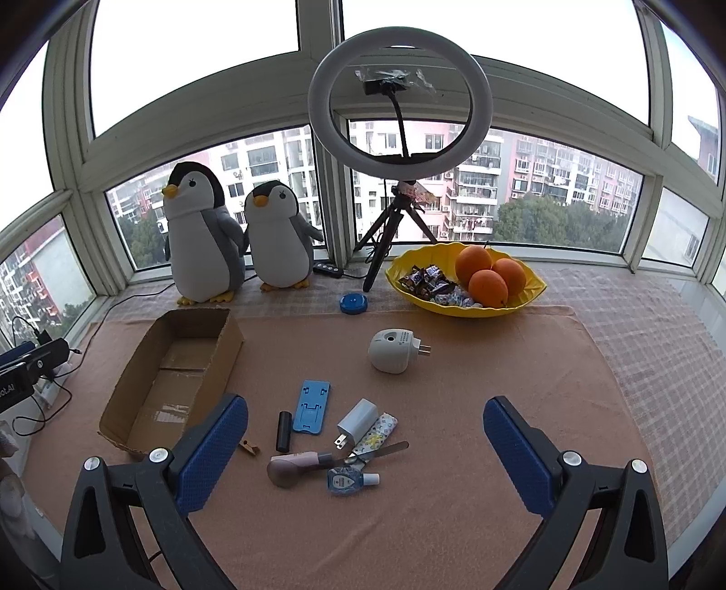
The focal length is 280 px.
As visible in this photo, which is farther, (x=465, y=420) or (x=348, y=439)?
(x=465, y=420)

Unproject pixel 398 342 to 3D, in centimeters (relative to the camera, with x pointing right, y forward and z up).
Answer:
(4.4, 36.0, -3.4)

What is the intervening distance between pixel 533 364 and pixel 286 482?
0.381 m

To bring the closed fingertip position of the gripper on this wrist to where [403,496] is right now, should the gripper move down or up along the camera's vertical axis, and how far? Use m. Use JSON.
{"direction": "down", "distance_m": 0.157}

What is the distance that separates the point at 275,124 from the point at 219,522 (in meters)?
0.626

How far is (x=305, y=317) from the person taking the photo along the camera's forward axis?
0.483m

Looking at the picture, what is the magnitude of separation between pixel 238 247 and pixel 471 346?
484mm

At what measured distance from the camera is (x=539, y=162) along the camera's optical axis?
1.606 feet

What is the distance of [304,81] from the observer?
0.337m

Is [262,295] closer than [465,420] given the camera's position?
No

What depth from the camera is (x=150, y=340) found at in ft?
1.255

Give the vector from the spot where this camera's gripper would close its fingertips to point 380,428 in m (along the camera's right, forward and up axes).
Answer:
(0.017, 0.181, -0.095)

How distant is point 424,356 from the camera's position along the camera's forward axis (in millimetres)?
403

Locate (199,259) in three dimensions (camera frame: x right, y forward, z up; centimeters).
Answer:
(-33.0, 48.4, 11.2)

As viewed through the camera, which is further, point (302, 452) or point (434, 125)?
point (434, 125)

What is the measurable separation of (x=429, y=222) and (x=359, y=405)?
0.457 metres

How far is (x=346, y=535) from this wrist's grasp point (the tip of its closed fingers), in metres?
0.211

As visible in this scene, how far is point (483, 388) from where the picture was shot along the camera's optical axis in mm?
352

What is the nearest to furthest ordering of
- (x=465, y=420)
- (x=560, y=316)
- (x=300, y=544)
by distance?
1. (x=300, y=544)
2. (x=465, y=420)
3. (x=560, y=316)

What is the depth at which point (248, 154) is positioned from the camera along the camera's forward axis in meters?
0.479

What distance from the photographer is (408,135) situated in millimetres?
463

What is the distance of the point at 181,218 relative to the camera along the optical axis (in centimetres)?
43.6

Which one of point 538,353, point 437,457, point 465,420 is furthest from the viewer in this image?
point 538,353

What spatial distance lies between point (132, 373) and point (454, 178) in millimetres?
722

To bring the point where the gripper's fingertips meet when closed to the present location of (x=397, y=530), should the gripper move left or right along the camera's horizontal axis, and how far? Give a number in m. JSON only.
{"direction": "right", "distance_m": 0.032}

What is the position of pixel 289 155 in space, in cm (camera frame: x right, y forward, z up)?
(-15.3, 49.1, 32.7)

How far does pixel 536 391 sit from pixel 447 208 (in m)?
0.436
